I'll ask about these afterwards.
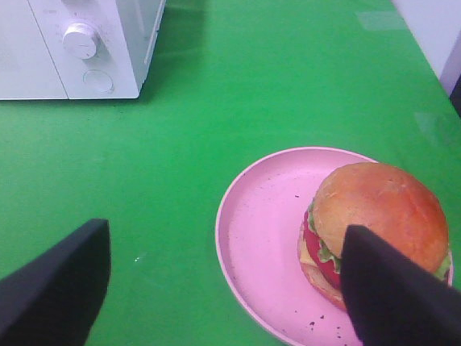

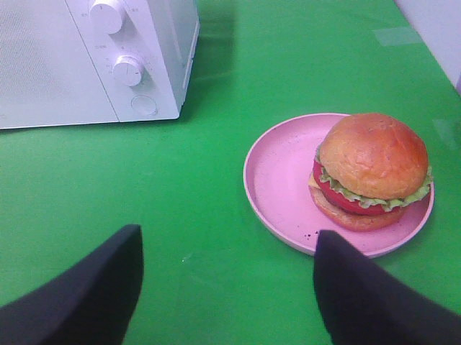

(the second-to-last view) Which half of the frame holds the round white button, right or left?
Left
